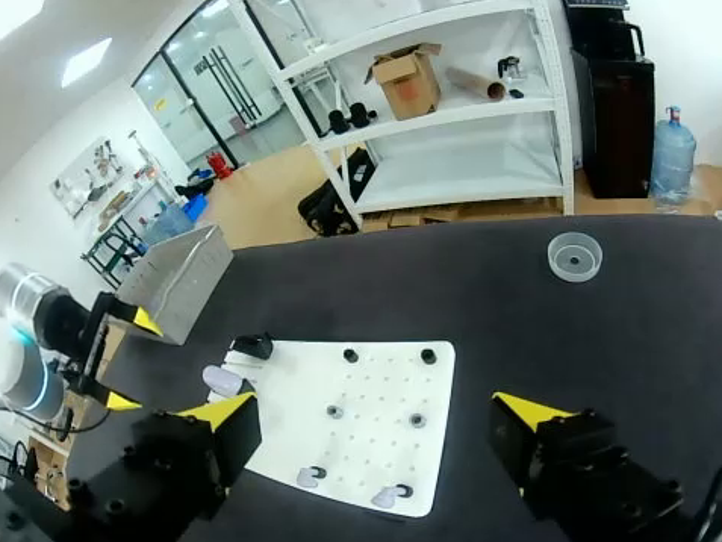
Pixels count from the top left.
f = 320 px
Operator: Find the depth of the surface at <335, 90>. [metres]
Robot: 1.630 m
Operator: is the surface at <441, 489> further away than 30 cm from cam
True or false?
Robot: False
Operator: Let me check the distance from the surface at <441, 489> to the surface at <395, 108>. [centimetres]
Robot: 131.0 cm
